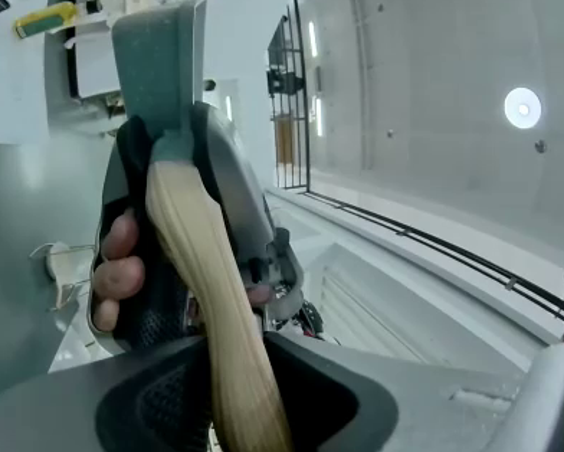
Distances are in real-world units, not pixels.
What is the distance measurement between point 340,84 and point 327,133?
1.558m

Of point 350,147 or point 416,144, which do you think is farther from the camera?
point 350,147

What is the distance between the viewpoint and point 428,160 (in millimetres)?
4181

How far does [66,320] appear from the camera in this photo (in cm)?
103.1

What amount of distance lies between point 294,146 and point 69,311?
15.463 feet

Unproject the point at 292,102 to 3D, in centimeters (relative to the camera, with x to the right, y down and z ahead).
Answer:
(29.4, -265.2, 435.9)

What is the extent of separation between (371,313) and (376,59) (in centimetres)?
582.7

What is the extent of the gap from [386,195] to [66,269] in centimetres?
584.2

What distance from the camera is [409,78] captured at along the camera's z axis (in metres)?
4.052

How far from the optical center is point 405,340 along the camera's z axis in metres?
1.639

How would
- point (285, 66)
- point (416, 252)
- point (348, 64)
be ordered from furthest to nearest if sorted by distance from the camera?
point (348, 64)
point (285, 66)
point (416, 252)

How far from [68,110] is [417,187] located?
6124 mm

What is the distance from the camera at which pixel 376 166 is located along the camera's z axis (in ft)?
17.870

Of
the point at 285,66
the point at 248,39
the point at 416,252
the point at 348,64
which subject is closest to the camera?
the point at 416,252

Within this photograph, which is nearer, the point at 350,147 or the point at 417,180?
the point at 417,180

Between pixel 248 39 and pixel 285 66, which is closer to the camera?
pixel 248 39

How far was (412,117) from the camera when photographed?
4.280 m

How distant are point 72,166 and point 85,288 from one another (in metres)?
1.420

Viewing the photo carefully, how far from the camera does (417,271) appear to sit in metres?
1.627

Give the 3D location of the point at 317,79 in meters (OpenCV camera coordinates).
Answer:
(1.288, -4.772, 6.413)

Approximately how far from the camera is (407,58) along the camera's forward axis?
12.798 ft

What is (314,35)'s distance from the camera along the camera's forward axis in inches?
231.03

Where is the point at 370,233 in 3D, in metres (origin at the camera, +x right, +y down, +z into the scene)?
(0.863, 0.077, 2.092)
